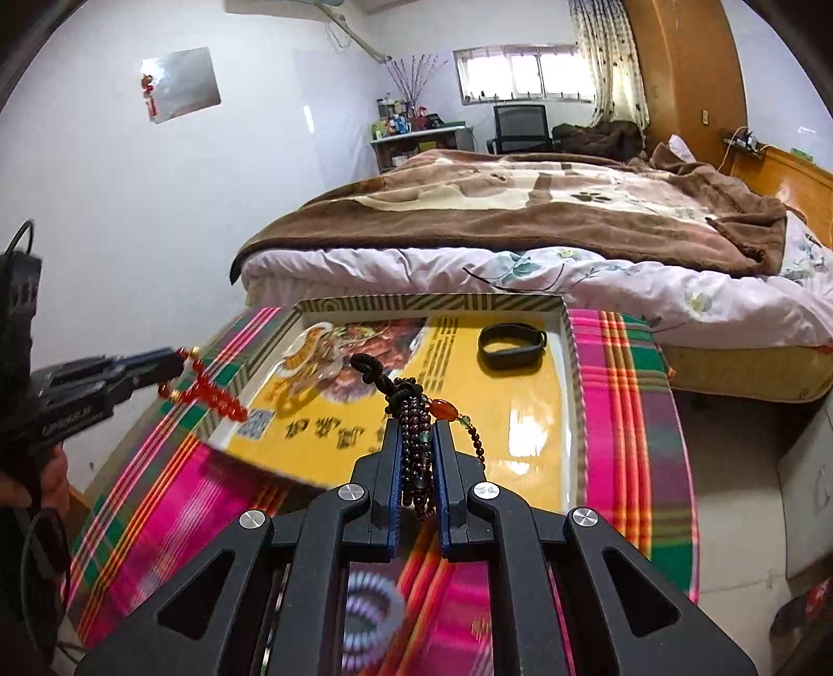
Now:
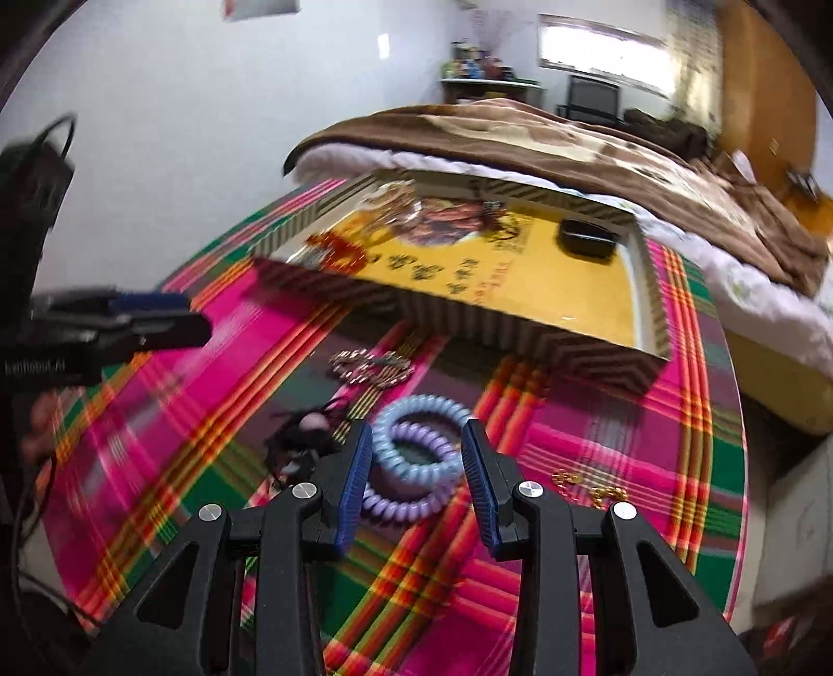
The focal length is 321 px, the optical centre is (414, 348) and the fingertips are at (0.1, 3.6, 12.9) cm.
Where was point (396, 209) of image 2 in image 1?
[317, 359]
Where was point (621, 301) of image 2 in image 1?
[549, 418]
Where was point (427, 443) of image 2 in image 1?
[362, 614]
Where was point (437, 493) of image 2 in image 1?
[377, 648]
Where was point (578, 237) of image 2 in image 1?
[499, 355]
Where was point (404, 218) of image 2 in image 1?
[325, 369]
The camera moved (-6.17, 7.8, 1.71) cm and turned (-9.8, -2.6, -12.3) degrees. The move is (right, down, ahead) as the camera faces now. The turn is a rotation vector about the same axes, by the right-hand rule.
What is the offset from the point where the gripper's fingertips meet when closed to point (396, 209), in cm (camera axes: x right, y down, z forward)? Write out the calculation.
In image 1: (317, 359)
Lens distortion: too large to triangulate
Depth ≈ 28.3 cm
Right of the camera ≈ -1.7 cm
Down from the camera ≈ -13.2 cm
From the fingertips = (right, down, depth) - fingertips = (-1.7, -13.2, 28.3) - (0.1, 3.6, 12.9) = (-1.8, -16.8, 15.4) cm
Between the fingers? no
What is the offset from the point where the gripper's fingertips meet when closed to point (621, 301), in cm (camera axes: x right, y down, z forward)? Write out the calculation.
In image 1: (549, 418)
Lens distortion: too large to triangulate
Depth ≈ 22.1 cm
Right of the camera ≈ 17.0 cm
Down from the camera ≈ -3.9 cm
From the fingertips = (right, down, depth) - fingertips = (17.0, -3.9, 22.1) - (0.1, 3.6, 12.9) = (16.9, -7.5, 9.2) cm
Between the fingers? no
